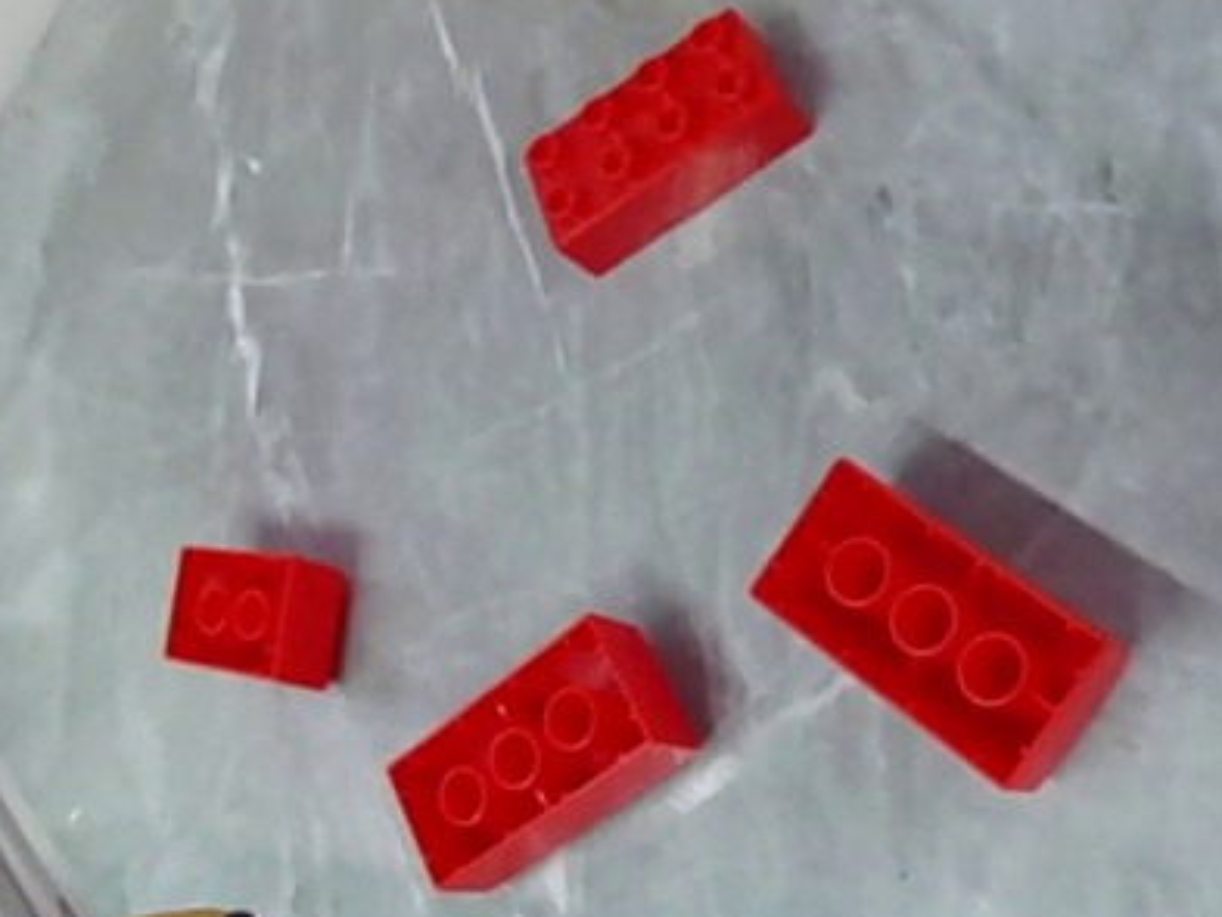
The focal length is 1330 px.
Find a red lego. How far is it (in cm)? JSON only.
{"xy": [990, 666], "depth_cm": 22.3}
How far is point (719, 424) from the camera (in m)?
0.29
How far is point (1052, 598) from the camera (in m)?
0.23
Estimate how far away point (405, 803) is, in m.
0.27
